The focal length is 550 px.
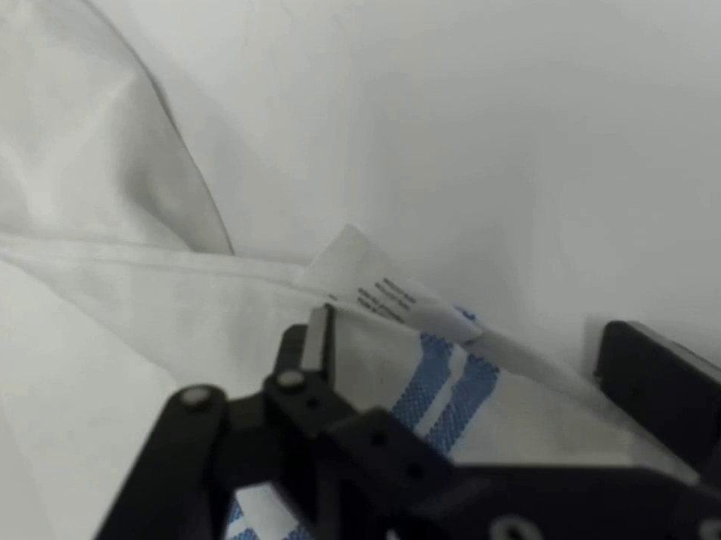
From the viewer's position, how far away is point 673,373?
12.8 cm

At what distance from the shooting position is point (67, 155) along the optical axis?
0.724 feet

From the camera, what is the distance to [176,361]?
0.661ft

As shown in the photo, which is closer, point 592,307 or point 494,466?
point 494,466

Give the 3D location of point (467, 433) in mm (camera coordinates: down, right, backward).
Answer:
(45, 30, -152)

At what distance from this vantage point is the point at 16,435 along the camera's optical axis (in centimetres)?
28.8

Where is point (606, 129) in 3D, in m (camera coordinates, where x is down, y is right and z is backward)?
(-0.039, 0.068, -0.152)

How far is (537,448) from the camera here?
0.496 feet

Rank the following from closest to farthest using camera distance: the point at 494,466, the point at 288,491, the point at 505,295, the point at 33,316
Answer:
the point at 494,466
the point at 288,491
the point at 505,295
the point at 33,316

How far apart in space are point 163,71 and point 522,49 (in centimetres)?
13.9

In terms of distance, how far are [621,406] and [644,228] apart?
0.049m

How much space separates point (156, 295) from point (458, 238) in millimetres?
110

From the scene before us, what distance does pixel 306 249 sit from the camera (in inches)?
7.81

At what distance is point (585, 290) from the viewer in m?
0.159

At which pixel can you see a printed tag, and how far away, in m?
(383,296), 0.171 m

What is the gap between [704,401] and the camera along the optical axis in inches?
4.57

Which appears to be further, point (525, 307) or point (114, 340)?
point (114, 340)

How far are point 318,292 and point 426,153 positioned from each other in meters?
0.056
